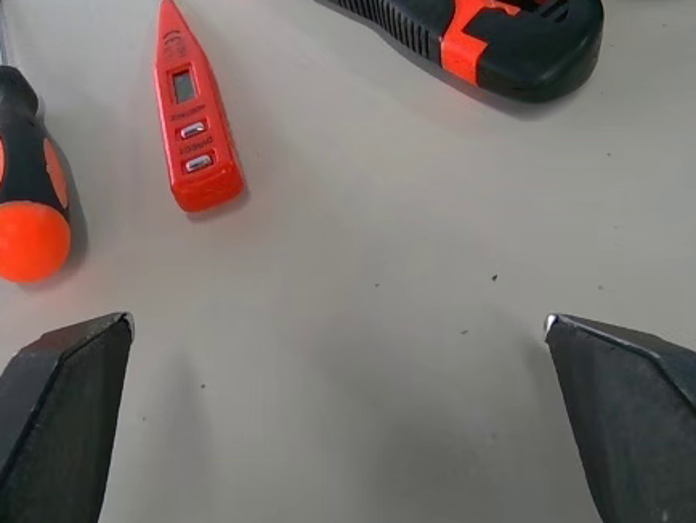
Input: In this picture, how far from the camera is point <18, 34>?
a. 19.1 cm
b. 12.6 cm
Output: a
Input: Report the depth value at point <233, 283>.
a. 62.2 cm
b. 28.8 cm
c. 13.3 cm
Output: c
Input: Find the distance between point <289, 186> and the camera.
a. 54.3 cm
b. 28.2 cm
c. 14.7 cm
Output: c
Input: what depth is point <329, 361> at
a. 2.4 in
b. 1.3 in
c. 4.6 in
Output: c
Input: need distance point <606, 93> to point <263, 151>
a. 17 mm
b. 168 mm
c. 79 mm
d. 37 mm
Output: c
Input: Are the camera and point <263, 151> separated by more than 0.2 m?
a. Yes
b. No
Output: b
